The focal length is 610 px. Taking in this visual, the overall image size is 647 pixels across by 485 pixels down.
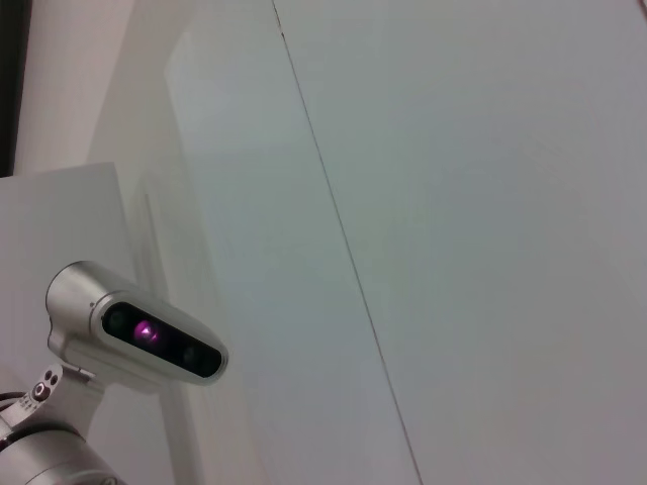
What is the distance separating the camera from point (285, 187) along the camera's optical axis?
2.407 feet

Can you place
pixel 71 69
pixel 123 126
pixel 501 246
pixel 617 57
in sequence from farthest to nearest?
pixel 71 69, pixel 123 126, pixel 501 246, pixel 617 57

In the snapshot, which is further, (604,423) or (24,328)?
(24,328)

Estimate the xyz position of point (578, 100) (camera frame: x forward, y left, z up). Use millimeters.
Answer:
(413, -166, 96)

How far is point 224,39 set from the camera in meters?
0.808

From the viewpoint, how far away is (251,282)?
0.843m

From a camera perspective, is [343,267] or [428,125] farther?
[343,267]

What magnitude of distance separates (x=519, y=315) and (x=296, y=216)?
323 mm

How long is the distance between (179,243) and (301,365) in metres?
0.422

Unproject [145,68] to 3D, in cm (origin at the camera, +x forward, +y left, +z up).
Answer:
(109.7, 33.0, 31.4)

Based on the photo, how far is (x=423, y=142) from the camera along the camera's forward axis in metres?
0.534

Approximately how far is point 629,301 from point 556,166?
0.103 metres

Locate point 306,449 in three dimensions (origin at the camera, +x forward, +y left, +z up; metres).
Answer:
(0.757, 0.029, -0.252)

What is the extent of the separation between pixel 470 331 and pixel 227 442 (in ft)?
1.940

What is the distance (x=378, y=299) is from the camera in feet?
1.997

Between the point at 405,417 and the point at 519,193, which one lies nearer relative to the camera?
the point at 519,193

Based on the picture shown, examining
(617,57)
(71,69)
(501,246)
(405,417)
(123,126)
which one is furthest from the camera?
(71,69)

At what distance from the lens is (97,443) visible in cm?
124.0

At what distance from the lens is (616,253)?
0.406 m

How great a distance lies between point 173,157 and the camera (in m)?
1.038

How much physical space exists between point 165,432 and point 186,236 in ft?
1.500

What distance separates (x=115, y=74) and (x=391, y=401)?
96.2cm

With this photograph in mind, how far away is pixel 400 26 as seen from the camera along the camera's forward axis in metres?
0.540
